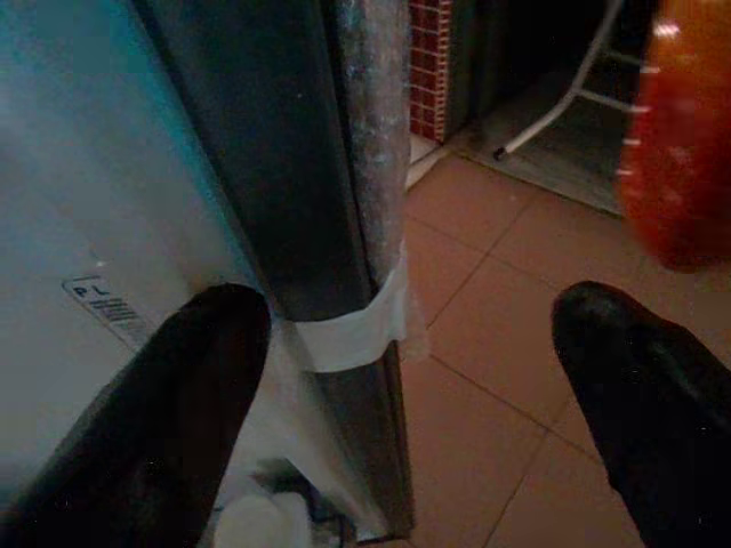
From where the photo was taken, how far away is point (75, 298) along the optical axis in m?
0.111

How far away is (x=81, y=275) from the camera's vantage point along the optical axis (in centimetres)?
10.3

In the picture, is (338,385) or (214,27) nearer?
(214,27)

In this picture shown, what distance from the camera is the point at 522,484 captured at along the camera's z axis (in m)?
0.741

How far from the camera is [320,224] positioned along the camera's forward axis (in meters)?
0.096

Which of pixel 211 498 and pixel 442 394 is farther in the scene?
pixel 442 394

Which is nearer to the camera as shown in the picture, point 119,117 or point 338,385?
point 119,117

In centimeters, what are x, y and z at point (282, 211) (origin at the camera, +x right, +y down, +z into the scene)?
(-1.7, -1.3, 9.3)

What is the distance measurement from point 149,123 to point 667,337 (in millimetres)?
88

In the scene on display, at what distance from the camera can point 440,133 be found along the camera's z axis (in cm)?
107.5

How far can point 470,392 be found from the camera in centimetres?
81.7

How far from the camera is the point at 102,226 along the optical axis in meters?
0.090

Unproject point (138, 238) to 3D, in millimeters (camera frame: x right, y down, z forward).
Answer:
(-46, -8, 92)

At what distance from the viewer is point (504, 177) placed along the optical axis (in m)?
1.016

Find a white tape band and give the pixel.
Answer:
[360,331]

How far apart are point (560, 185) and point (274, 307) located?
1000 millimetres
